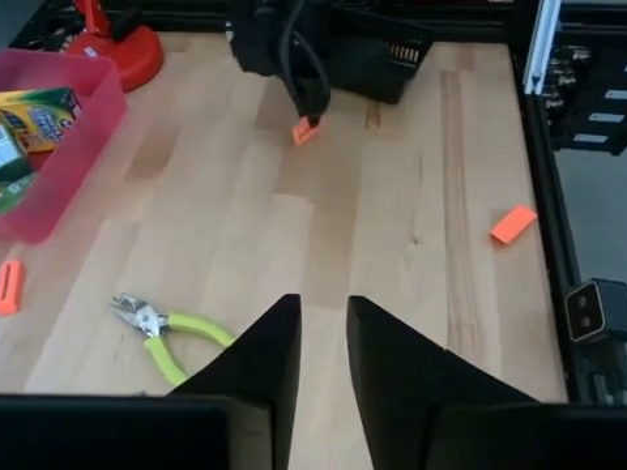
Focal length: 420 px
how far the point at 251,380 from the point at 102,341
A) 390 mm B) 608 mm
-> A) 390 mm
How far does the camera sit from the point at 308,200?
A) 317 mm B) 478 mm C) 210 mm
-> B) 478 mm
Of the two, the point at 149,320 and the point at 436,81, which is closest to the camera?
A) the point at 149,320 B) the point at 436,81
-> A) the point at 149,320
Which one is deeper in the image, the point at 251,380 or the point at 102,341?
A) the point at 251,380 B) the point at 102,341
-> B) the point at 102,341
